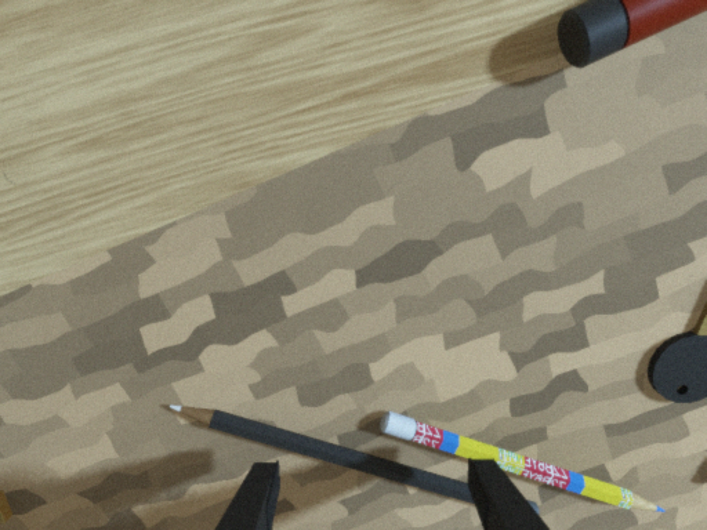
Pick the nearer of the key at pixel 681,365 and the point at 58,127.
The point at 58,127

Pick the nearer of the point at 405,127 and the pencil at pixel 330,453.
The point at 405,127

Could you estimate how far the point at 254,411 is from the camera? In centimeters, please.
16.7 cm

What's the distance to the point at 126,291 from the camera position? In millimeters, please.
153 mm

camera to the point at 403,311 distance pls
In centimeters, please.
15.7 cm

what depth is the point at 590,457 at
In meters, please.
0.175 m

